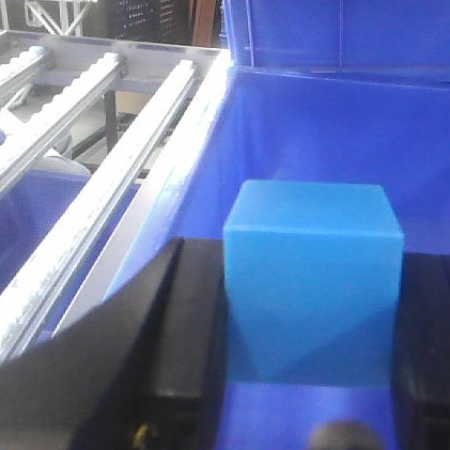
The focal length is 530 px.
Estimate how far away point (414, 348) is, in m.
0.086
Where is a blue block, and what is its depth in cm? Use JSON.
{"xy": [313, 250], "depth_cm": 9.9}
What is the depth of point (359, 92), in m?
0.574
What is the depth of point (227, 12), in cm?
56.6
